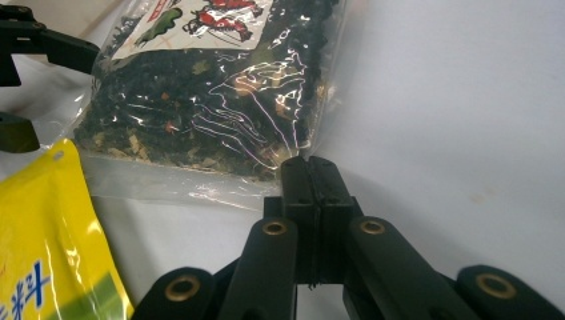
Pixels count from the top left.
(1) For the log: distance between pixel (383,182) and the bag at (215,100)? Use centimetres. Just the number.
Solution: 7.7
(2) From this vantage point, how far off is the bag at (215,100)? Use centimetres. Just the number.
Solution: 12.5
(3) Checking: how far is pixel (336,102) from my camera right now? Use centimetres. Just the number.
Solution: 14.1
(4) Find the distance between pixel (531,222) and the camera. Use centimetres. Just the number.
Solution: 9.3
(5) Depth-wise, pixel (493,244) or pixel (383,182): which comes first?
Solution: pixel (493,244)
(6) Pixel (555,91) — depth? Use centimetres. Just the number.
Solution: 11.1
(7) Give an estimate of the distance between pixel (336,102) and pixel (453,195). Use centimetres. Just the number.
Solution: 6.6
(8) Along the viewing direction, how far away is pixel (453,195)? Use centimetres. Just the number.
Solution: 10.4
